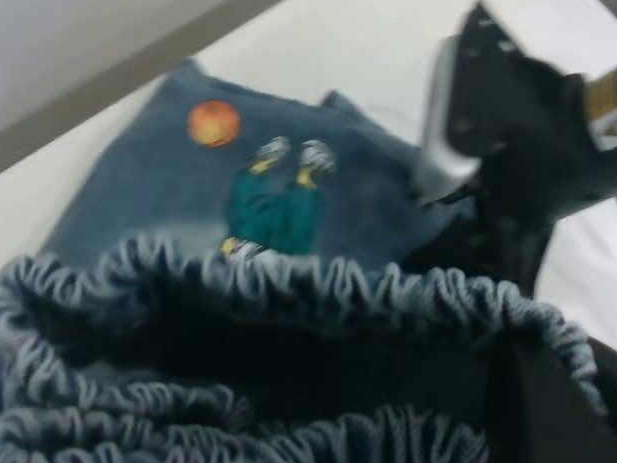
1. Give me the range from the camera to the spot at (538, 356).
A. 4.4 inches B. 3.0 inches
A
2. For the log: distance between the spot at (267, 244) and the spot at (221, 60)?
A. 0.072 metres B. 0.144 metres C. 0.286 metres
B
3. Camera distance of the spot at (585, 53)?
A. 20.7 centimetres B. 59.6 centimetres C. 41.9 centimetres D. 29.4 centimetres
B
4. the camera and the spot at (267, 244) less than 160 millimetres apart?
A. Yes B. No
B
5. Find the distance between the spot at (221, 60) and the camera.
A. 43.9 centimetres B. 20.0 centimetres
A
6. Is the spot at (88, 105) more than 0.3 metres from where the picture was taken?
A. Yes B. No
A
